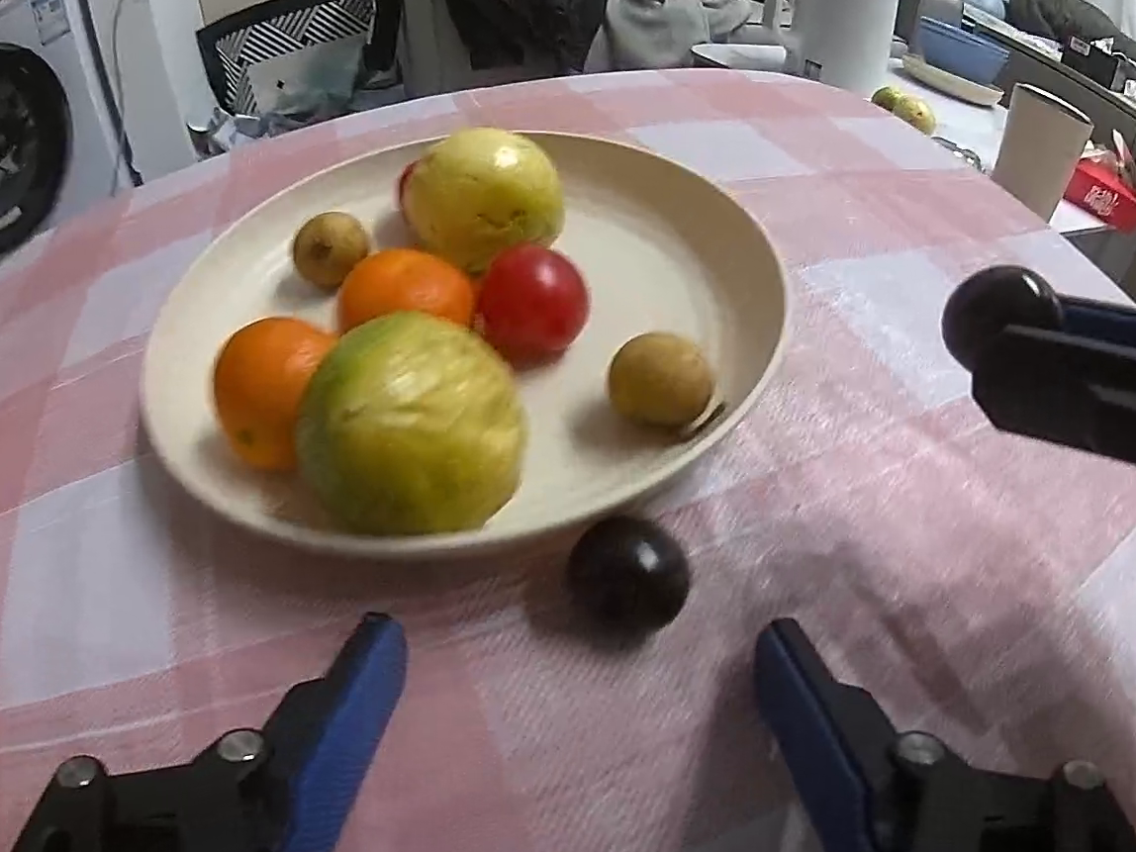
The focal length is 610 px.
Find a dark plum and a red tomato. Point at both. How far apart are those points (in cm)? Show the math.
Dark plum: at (628, 575), depth ~ 13.3 cm
Red tomato: at (531, 300), depth ~ 18.2 cm
Gap in the image plane ~ 7.9 cm
Depth gap = 18.2 - 13.3 = 4.9 cm
Straight-line distance = sqrt(gap in the image plane**2 + depth gap**2) = sqrt(7.9**2 + 4.9**2) = 9.3 cm
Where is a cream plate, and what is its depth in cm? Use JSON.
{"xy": [694, 221], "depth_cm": 23.2}
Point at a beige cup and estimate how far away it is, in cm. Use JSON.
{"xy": [1041, 142], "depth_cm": 43.5}
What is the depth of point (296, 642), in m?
0.142
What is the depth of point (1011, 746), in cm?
11.7
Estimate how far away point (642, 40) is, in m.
1.102
